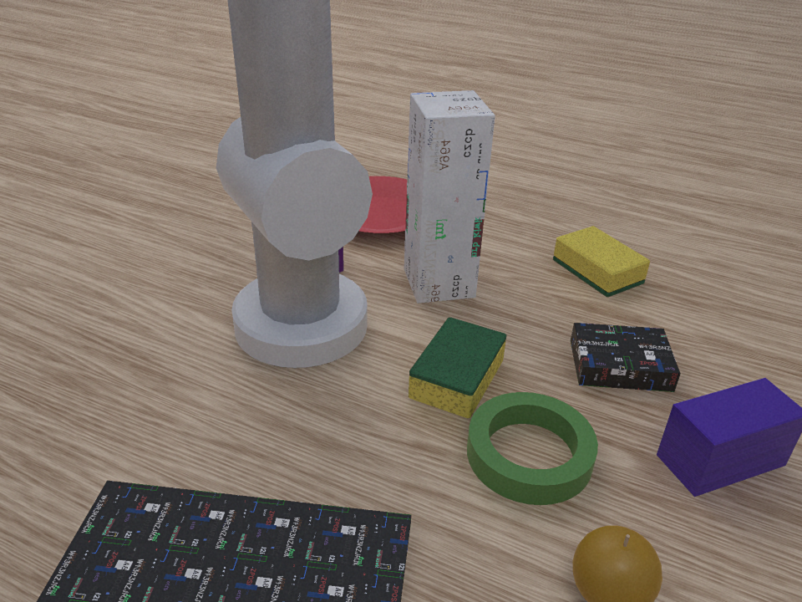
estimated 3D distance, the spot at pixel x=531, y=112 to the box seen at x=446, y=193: 26.1 in
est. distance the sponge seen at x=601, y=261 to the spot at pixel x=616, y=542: 16.3 in
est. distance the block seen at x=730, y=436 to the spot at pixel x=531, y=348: 9.0 in
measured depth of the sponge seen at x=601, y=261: 32.9 in
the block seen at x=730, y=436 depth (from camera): 22.3 in
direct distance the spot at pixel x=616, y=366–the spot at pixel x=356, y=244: 14.7 in
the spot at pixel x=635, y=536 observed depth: 19.6 in
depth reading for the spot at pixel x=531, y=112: 52.2 in
